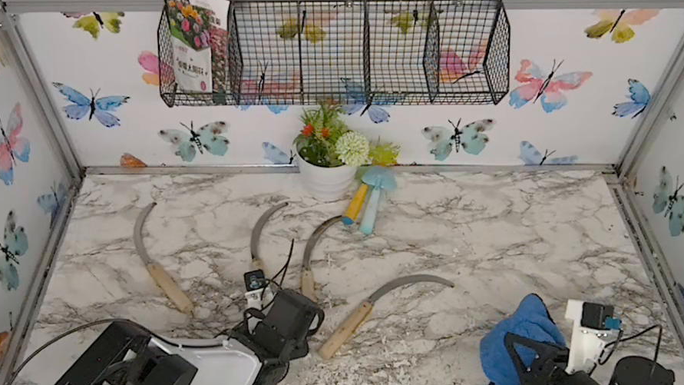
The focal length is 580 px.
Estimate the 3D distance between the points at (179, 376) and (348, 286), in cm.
57.7
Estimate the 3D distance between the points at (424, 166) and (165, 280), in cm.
60.0
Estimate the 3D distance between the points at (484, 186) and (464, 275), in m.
0.237
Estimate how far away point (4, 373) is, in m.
0.996
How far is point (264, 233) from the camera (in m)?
1.132
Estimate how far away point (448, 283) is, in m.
1.057
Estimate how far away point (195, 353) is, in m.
0.586
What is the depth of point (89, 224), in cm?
114.9
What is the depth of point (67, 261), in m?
1.085
